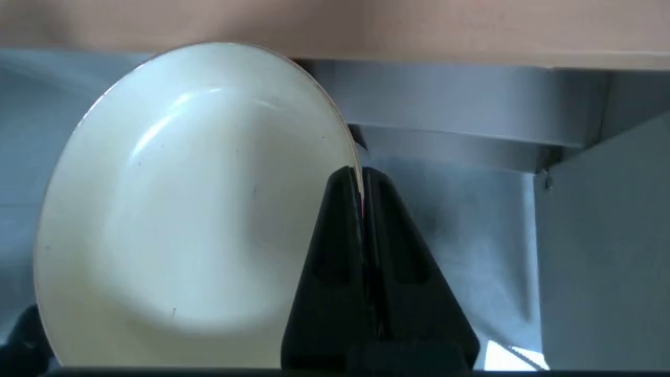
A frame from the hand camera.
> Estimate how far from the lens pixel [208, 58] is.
roughly 16.0 cm
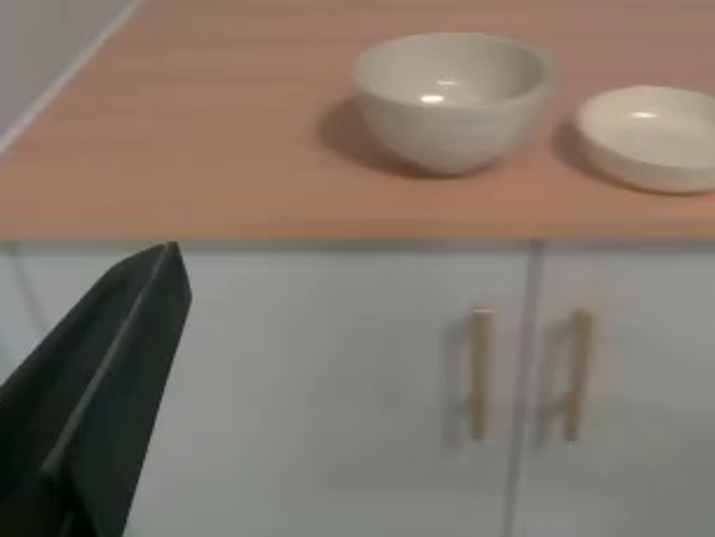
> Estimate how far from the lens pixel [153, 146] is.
roughly 60.9 cm
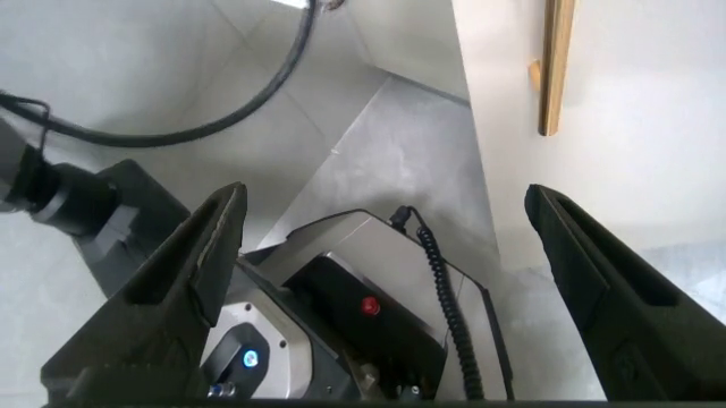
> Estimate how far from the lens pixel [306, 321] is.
roughly 54.0 cm
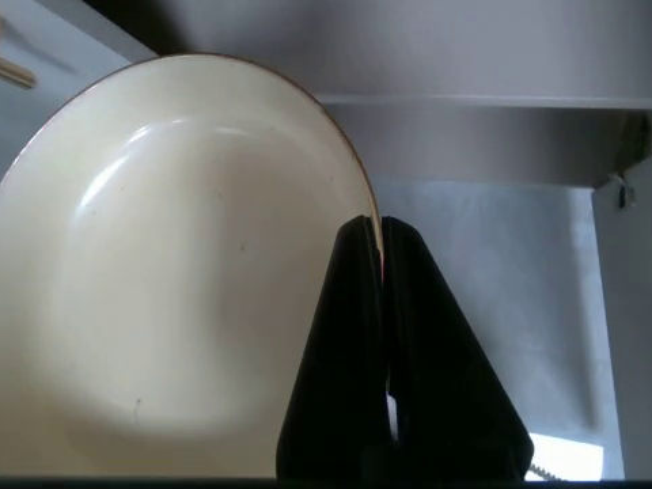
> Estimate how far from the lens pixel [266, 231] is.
roughly 17.2 cm
